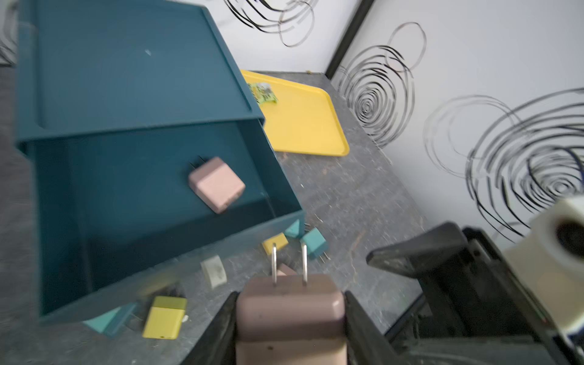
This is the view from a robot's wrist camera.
The surface at (61,253) sits 14.8 cm from the camera.
The surface at (510,283) appears at a camera distance of 14.4 cm.
The distance from the camera to the surface at (233,242) comes out to 16.8 cm.
